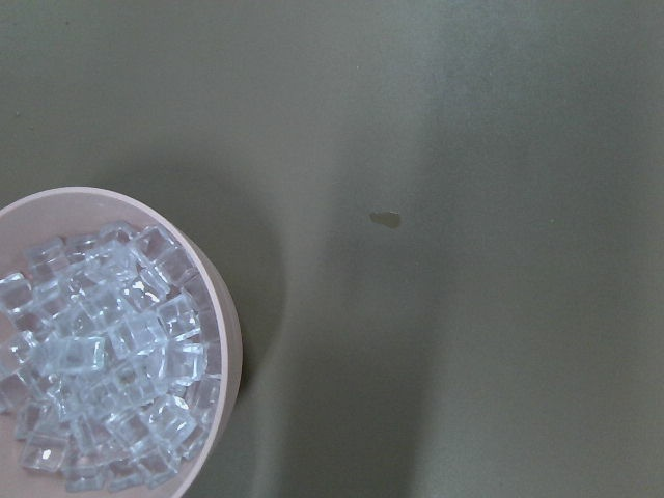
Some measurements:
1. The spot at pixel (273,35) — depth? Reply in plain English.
The camera is 37.5 centimeters from the spot at pixel (273,35).
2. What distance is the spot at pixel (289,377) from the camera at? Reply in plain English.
About 34.2 centimeters.
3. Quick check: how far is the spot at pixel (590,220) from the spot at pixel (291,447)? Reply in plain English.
Just about 25.5 centimeters.
